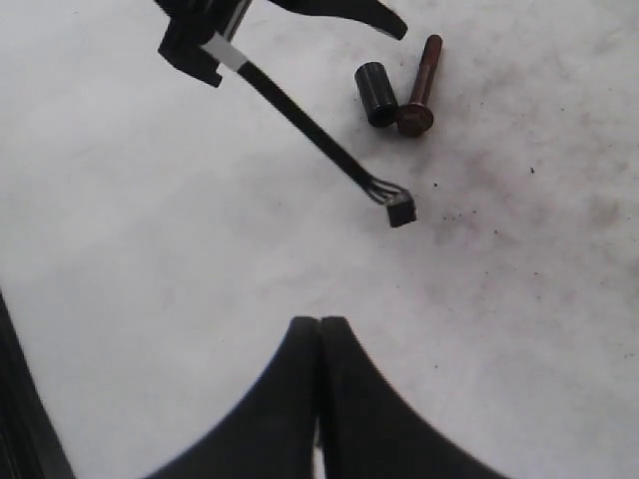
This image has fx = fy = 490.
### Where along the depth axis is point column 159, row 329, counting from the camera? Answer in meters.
About 0.229 m from the camera.

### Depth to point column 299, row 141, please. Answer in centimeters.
Roughly 27.5 cm.

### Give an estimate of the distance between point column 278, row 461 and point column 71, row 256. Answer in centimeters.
~22.9 cm

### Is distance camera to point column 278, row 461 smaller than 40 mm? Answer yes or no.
no

